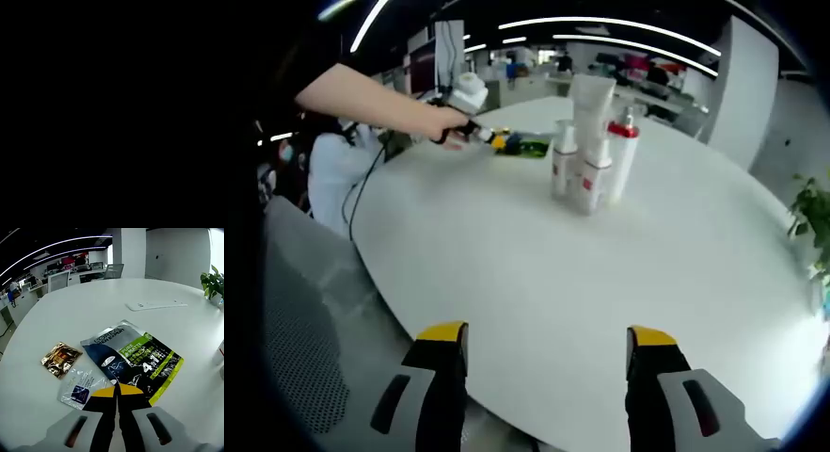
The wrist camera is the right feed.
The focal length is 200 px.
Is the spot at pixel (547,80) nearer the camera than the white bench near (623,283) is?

Nope

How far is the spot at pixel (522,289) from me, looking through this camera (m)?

Estimated at 0.21 m.

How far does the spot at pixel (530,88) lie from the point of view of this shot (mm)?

2156 mm, roughly.

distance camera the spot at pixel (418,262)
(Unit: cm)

The depth is 22 cm.

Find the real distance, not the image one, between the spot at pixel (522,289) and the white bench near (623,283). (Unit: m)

It comes to 0.11 m.

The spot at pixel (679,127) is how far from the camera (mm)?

It's about 1461 mm away.

